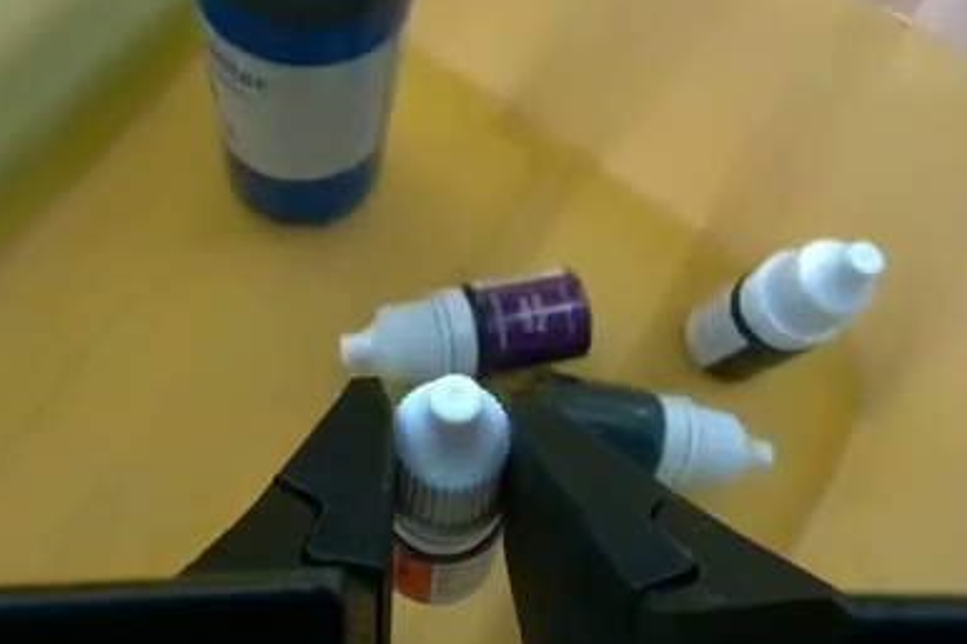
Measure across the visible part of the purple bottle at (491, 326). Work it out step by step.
Real size ≈ 4.9 cm
Edges: (341, 357), (586, 307)
Apparent size = √((586 − 341)² + (357 − 307)²) = 250 px
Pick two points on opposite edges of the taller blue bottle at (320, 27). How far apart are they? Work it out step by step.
Real size ≈ 3.0 cm
Edges: (206, 27), (402, 27)
Apparent size = 402 − 206 = 196 px
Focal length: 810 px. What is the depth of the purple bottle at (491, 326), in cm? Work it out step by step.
Depth = focal length × real size ÷ apparent size = 810 × 4.9 ÷ 250 = 15.9 cm
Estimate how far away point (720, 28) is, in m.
0.21
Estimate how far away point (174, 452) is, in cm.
16.0
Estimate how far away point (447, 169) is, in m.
0.19
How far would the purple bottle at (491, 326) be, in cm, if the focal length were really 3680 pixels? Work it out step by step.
Depth = focal length × real size ÷ apparent size = 3680 × 4.9 ÷ 250 = 72.1 cm
